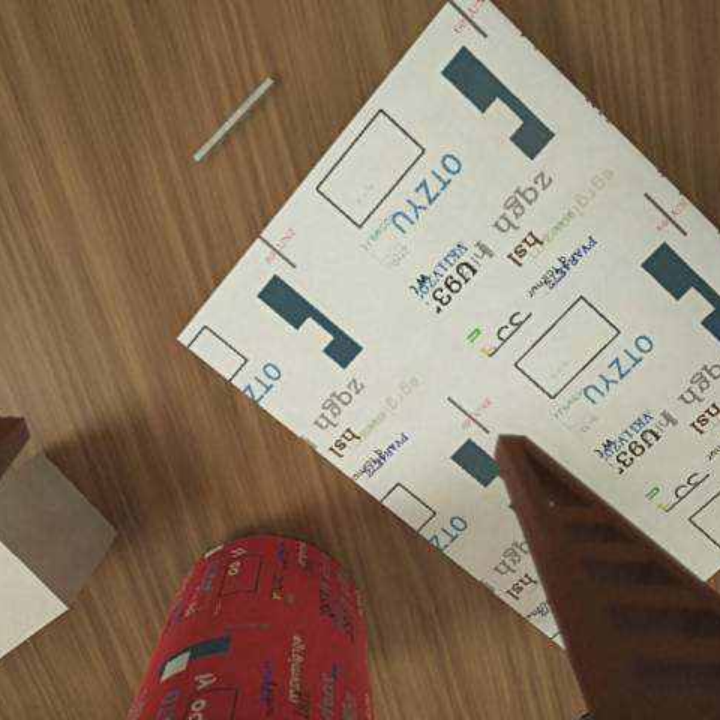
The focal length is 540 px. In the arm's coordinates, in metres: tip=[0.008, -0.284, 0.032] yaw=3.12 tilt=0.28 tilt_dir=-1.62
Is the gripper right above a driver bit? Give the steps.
Driver bit: pixel (234, 119)
Where the gripper would land: (290, 332)
Offset right in the picture ≈ -0.019 m
Offset up in the picture ≈ 0.065 m
Picture right, in the arm's axes = (cos(yaw), sin(yaw)) = (cos(3.12), sin(3.12)) = (-1.000, 0.022)
Picture up, in the arm's axes = (-sin(yaw), cos(yaw)) = (-0.022, -1.000)
Move = offset right · picture right + offset up · picture up = -0.019 · (-1.000, 0.022) + 0.065 · (-0.022, -1.000) = (0.018, -0.065) m
Target = tip + move = (0.008, -0.284) + (0.018, -0.065) = (0.026, -0.349) m
Distance to move = √(0.018² + (-0.065)²) = 0.067 m
Lined up (within 0.02 m)? 0.067 ≥ 0.02, so no
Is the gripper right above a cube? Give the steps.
Cube: pixel (12, 566)
Where the gripper would land: (290, 332)
Offset right in the picture ≈ -0.082 m
Offset up in the picture ≈ -0.070 m
Picture right, in the arm's axes = (cos(yaw), sin(yaw)) = (cos(3.12), sin(3.12)) = (-1.000, 0.022)
Picture up, in the arm's axes = (-sin(yaw), cos(yaw)) = (-0.022, -1.000)
Move = offset right · picture right + offset up · picture up = -0.082 · (-1.000, 0.022) + (-0.070) · (-0.022, -1.000) = (0.084, 0.068) m
Target = tip + move = (0.008, -0.284) + (0.084, 0.068) = (0.092, -0.216) m
Distance to move = √(0.084² + 0.068²) = 0.108 m
Lined up (within 0.02 m)? 0.108 ≥ 0.02, so no
